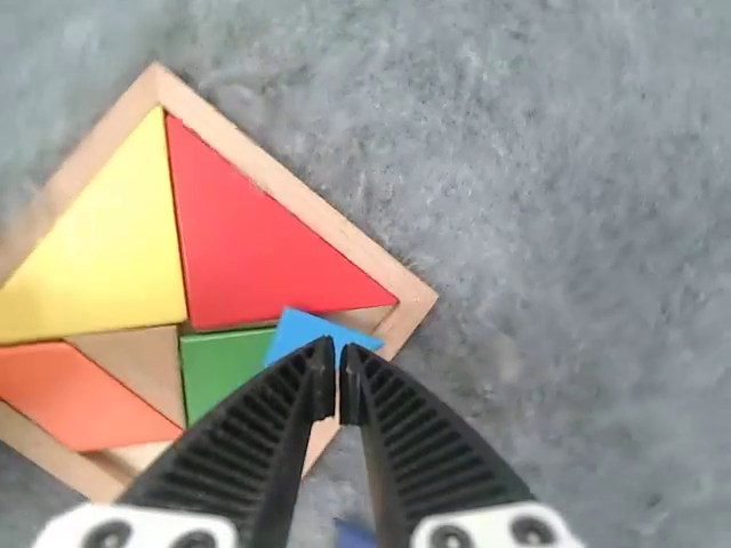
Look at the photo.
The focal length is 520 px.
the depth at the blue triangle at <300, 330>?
~17.2 cm
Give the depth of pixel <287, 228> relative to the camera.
~17.5 cm
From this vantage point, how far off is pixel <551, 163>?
~19.9 cm
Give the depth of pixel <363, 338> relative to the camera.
~17.7 cm
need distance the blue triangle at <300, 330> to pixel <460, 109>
~10.1 cm
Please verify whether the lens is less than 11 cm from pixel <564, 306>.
No
